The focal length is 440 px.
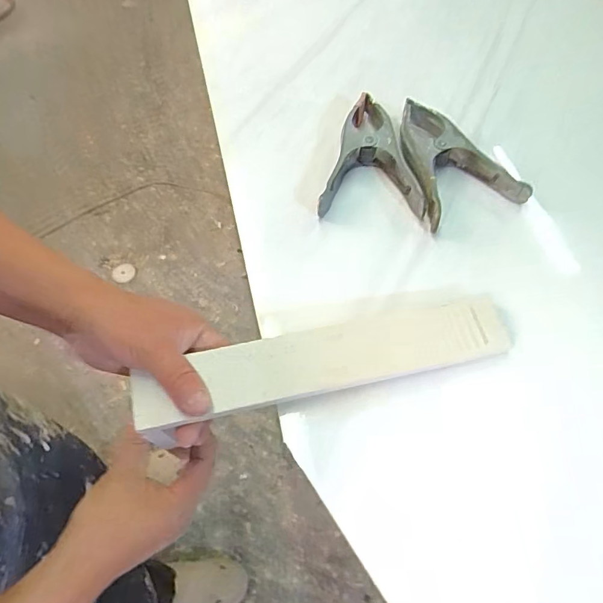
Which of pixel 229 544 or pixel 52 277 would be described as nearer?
pixel 52 277

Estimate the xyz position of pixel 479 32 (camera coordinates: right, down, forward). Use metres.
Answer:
(0.240, -0.363, 0.597)

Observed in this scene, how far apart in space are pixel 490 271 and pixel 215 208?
1.343m

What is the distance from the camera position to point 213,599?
98.6 cm

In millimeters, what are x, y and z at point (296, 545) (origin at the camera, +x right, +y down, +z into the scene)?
(-12, 596, 1079)

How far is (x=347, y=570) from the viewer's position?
1.054 m

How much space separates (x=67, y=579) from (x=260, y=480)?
2.943 feet

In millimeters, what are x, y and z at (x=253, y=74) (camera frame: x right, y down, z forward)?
(-62, -295, 576)

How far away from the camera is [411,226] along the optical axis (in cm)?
43.8

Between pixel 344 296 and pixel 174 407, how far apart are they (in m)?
0.175

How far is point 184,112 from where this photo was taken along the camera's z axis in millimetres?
1906

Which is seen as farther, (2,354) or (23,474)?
(2,354)

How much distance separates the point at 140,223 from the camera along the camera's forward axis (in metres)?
1.612

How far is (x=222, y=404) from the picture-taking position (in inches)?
12.75

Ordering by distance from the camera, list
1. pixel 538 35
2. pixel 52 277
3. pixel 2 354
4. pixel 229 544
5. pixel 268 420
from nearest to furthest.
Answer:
pixel 52 277, pixel 538 35, pixel 229 544, pixel 268 420, pixel 2 354

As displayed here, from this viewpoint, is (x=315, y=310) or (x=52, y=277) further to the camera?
(x=315, y=310)

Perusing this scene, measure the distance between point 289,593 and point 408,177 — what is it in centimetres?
101.0

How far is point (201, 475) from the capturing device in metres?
0.366

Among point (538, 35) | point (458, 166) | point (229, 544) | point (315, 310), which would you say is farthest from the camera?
point (229, 544)

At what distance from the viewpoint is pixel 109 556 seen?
1.042ft

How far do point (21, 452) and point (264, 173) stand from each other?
0.452 metres

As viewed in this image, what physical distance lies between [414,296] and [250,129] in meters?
0.285

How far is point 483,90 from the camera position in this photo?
55.8 cm
